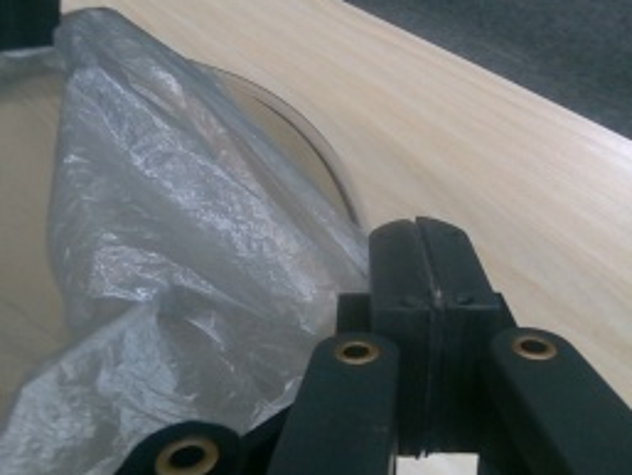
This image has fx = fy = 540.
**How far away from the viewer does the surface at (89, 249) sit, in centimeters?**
18.1 cm

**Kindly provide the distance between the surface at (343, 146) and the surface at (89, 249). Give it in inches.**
7.7 in

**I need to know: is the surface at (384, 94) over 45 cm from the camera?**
no

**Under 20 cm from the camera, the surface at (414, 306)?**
yes

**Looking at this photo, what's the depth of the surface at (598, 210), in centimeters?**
29.1 cm

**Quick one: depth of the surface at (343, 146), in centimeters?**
34.1 cm

